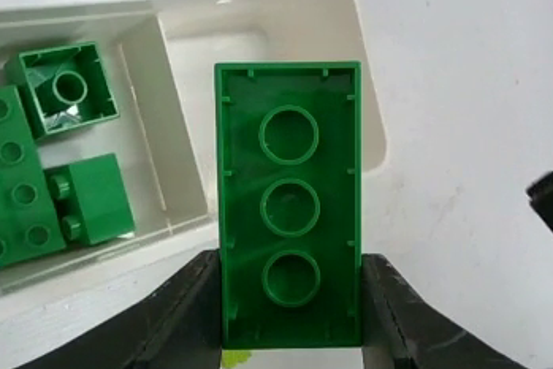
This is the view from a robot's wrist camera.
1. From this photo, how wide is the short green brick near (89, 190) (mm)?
26
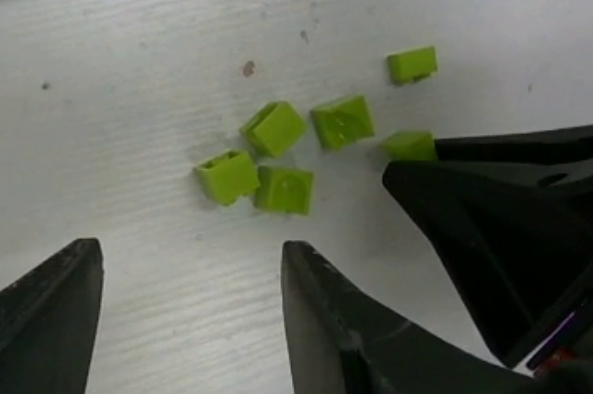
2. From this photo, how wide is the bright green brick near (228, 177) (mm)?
19
